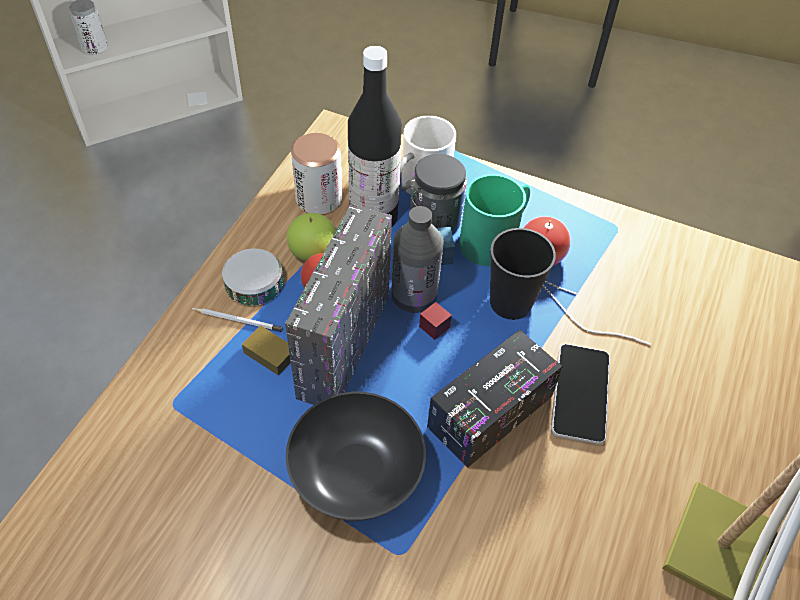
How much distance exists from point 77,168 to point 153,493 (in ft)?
6.286

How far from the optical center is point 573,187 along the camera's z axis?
2613 millimetres

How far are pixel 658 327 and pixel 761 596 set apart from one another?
512 mm

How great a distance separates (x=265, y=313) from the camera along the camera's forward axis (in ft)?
3.701

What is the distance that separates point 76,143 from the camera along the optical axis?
2.662 metres

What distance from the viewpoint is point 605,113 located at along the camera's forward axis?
9.344 ft

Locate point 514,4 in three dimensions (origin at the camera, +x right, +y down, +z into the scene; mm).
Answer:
(461, -1189, 3188)

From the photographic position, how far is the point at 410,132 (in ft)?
4.093

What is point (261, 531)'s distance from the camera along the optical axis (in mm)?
936

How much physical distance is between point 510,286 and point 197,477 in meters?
0.471

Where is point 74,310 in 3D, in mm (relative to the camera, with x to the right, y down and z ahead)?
(-923, 30, 2246)

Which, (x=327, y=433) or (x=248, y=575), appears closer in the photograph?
(x=248, y=575)

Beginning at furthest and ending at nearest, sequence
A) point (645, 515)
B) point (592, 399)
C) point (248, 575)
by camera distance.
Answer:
point (592, 399), point (645, 515), point (248, 575)

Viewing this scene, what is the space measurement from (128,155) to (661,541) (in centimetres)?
221.9

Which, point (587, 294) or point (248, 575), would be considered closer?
point (248, 575)

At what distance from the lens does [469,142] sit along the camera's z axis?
8.958 feet

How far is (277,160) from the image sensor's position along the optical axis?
2.645 m

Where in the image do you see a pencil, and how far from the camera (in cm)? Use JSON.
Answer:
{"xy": [239, 319], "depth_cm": 111.2}
